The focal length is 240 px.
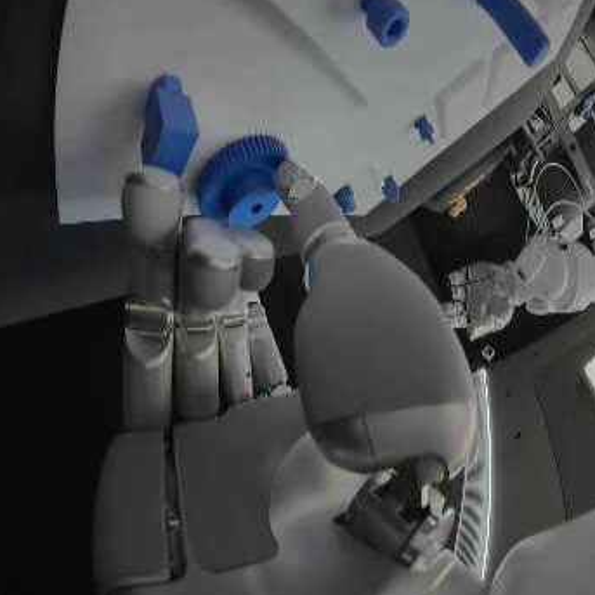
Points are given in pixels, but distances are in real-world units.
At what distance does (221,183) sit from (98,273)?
12.5 cm

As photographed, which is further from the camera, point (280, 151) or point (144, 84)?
point (280, 151)

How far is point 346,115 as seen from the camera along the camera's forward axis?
0.416 ft

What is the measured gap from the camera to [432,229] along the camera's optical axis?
2.28m

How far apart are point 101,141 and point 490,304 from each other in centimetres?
48.9

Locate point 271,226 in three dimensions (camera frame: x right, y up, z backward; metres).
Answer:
(-0.027, 0.059, -0.237)

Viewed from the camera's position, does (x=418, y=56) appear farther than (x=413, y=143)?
No

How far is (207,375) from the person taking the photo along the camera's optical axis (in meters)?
0.09

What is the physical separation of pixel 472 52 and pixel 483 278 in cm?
33.6

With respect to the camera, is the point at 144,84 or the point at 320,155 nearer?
the point at 144,84

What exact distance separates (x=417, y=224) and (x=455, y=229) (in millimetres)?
432

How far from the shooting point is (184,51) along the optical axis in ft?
0.18

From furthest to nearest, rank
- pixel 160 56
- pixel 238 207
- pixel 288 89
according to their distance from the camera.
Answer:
pixel 238 207
pixel 288 89
pixel 160 56

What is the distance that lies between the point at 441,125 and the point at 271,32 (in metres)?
0.22

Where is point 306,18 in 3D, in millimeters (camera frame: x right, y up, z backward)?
(4, 84, -62)

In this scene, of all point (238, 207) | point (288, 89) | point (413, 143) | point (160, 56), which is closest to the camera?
point (160, 56)

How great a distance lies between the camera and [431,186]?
0.49m

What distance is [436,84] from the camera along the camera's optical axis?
0.13 meters

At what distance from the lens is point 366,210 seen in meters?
0.36

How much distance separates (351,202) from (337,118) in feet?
0.34

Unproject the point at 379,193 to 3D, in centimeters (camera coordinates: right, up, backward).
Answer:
(12.0, 11.9, -31.3)

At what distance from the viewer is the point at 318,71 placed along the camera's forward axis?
0.09 metres

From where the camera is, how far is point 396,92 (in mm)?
123
